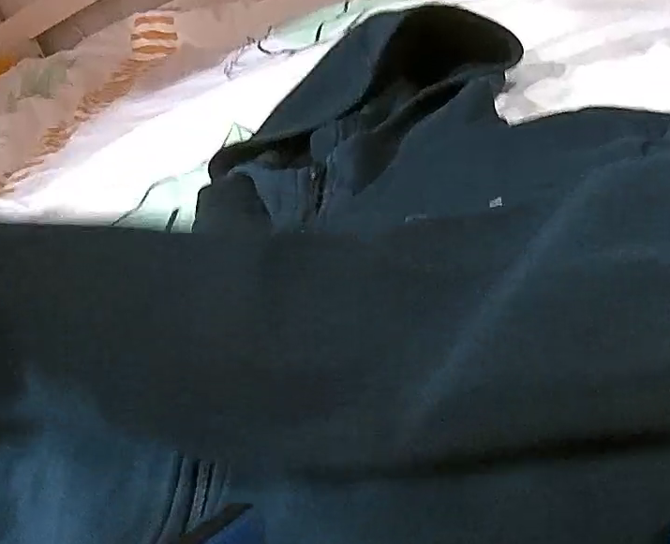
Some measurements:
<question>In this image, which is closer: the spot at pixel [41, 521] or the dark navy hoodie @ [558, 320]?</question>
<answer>the dark navy hoodie @ [558, 320]</answer>
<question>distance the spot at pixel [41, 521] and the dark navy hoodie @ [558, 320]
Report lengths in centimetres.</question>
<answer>20.1 cm</answer>
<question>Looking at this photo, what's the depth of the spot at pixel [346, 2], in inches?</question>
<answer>32.0 in</answer>
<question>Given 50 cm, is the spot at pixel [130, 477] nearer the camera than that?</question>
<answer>yes</answer>
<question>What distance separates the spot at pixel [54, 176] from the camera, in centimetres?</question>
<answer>72.9 cm</answer>
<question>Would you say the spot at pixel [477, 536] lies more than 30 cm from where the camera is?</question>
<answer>no</answer>
